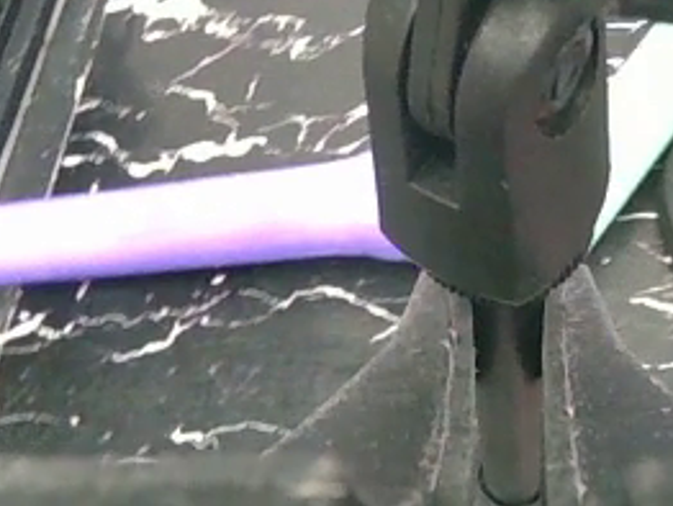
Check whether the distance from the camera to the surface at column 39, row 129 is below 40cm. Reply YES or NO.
NO
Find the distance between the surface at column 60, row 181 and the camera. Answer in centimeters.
about 45.4cm
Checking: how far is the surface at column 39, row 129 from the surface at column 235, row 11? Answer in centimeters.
about 10.2cm
